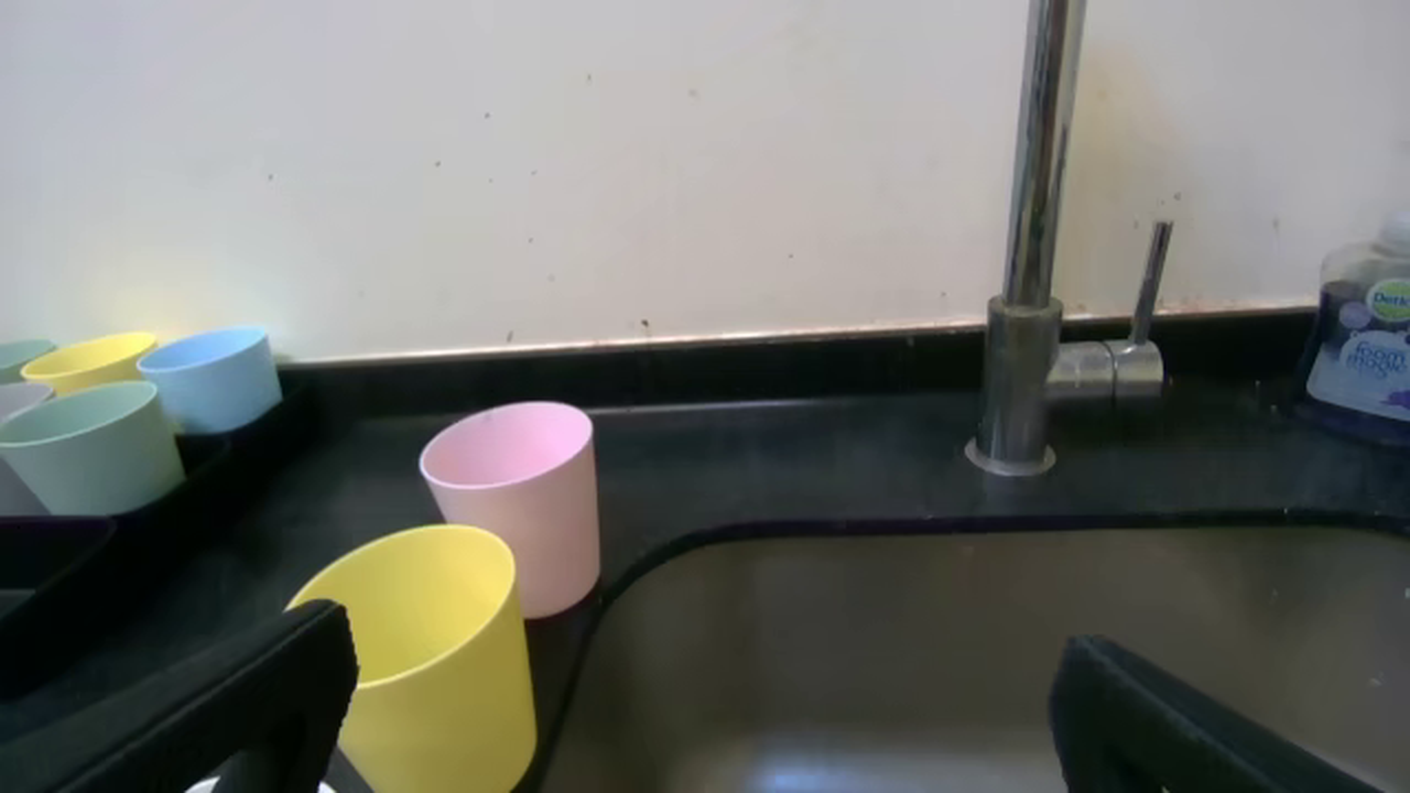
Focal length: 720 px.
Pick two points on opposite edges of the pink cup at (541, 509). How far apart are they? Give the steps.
Physical size ≈ 6.6 cm
Edges: (443, 517), (596, 505)
Size in pixels = √((596 - 443)² + (517 - 505)²) = 153 px
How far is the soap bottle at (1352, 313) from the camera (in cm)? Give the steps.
Physical size ≈ 10.9 cm
Edges: (1352, 245), (1352, 435)
Size in pixels = 435 - 245 = 190 px
Distance = focal length × physical size / size in pixels = 720 × 10.9 / 190 = 41.3 cm
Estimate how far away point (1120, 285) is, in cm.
46.4
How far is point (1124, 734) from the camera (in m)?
0.08
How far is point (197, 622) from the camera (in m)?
0.36
